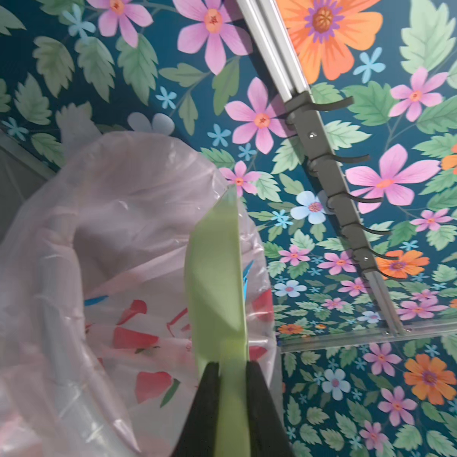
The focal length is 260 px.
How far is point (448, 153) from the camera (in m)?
0.366
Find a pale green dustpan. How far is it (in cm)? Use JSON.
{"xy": [216, 285], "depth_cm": 10.6}
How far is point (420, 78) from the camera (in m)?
0.301
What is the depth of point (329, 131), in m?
0.364
